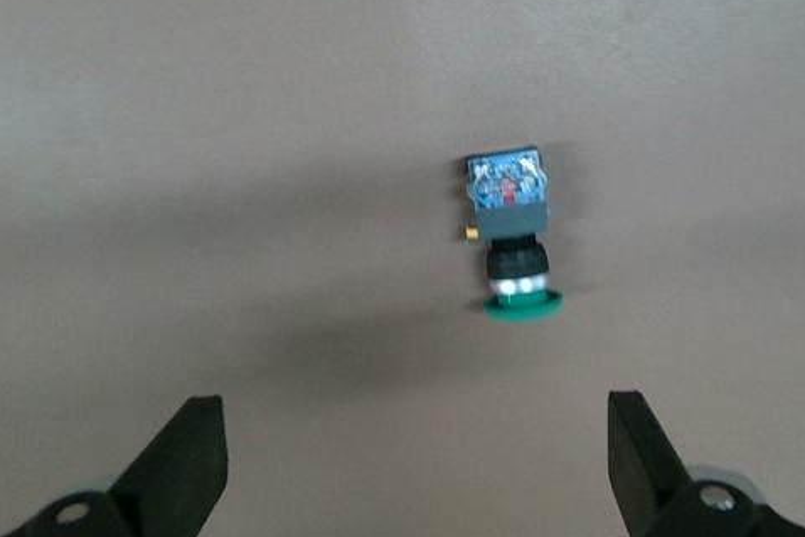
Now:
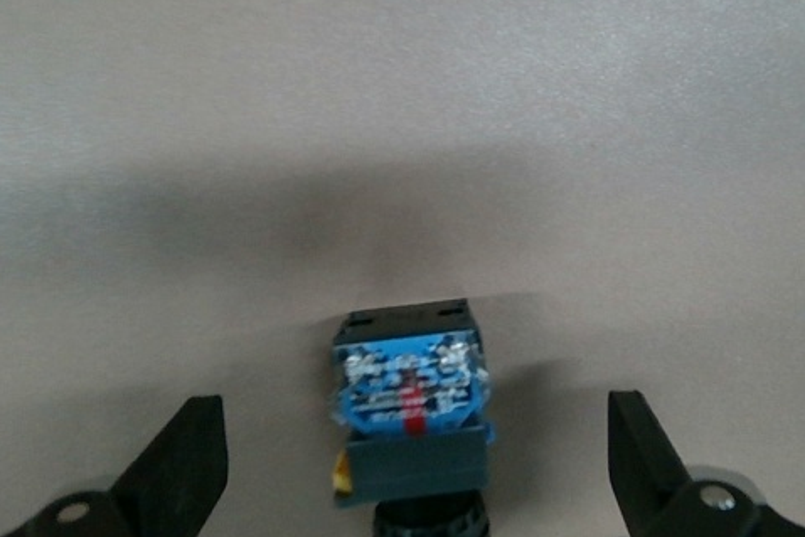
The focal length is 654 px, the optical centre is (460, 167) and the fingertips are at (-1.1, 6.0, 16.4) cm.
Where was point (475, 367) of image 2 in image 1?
[539, 170]
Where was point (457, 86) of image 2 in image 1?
[523, 28]
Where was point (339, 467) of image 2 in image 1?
[470, 225]
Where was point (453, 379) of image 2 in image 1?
[528, 176]
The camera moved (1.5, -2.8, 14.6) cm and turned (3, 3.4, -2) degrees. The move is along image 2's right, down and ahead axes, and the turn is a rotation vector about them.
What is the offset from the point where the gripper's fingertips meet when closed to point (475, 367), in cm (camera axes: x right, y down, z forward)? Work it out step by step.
Match in image 1: (539, 170)
Lens distortion: small
Corrected for the turn = (539, 170) rotated by (-3, -3.4, 2) degrees = (499, 206)
Disparity in y = 206 - 367 = -161 px
Pixels from centre = 206 - 167 = 39 px
Depth = (focal length · move down - pixels from centre · move ahead) / disparity = (654 · (-2.8) - 39 · 14.6) / (-161) = (-1831.2 - 569.4) / (-161) = -2400.6 / (-161) = 14.9 cm
Right of the camera = (x - centre x) · depth / focal length = (475 - 460) · 14.9 / 654 = 0.3 cm
Down from the camera = (y - centre y) · depth / focal length = (367 - 167) · 14.9 / 654 = 4.6 cm
From the fingertips = (right, down, depth) - fingertips = (0.3, 4.6, 14.9) - (-1.1, 6.0, 16.4) = (1.4, -1.4, -1.5) cm
Would closing now pinch that exact spot? maybe
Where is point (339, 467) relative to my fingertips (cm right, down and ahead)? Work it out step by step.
Match in image 1: (470, 225)
Lens distortion: small
Corrected for the turn = (470, 225) rotated by (-3, -3.4, 2) degrees = (428, 259)
Disparity in y = 259 - 467 = -208 px
Pixels from centre = 259 - 167 = 92 px
Depth = (focal length · move down - pixels from centre · move ahead) / disparity = (654 · (-2.8) - 92 · 14.6) / (-208) = (-1831.2 - 1343.2) / (-208) = -3174.4 / (-208) = 15.3 cm
Right of the camera = (x - centre x) · depth / focal length = (339 - 460) · 15.3 / 654 = -2.8 cm
Down from the camera = (y - centre y) · depth / focal length = (467 - 167) · 15.3 / 654 = 7.0 cm
From the fingertips = (right, down, depth) - fingertips = (-2.8, 7.0, 15.3) - (-1.1, 6.0, 16.4) = (-1.7, 1.0, -1.1) cm
Would closing now pinch that exact spot? yes
